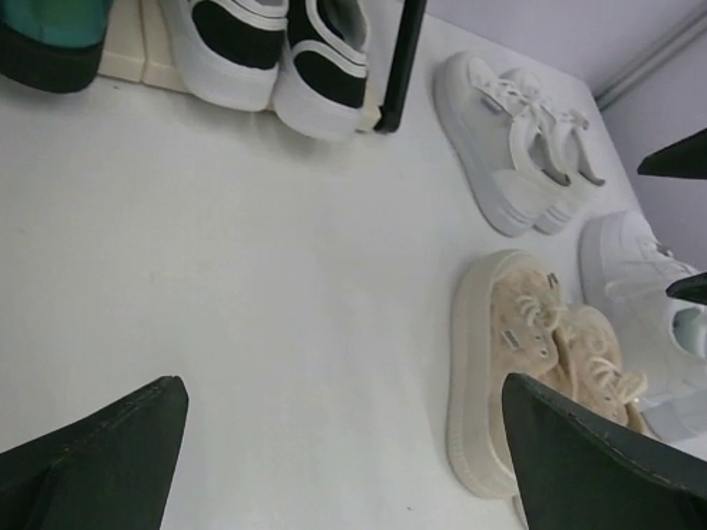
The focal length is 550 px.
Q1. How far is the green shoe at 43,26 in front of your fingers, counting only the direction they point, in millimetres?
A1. 262 millimetres in the pointing direction.

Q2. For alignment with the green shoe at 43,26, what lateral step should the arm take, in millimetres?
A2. 181 millimetres left.

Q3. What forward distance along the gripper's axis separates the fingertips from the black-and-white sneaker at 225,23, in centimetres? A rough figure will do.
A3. About 33 centimetres, forward only.

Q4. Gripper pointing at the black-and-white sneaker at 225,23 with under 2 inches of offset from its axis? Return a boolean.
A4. False

